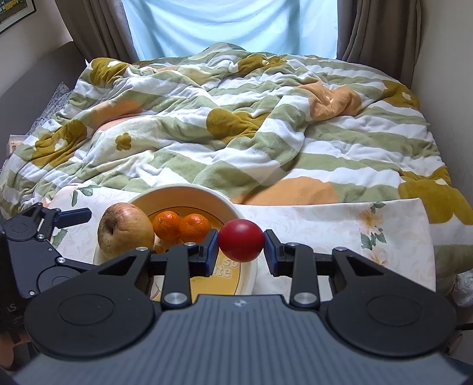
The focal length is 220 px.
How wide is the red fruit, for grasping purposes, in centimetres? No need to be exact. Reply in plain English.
Roughly 3 centimetres.
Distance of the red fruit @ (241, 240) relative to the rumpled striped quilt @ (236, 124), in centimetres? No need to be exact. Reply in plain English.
Looks like 51 centimetres.
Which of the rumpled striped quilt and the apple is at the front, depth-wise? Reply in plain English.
the apple
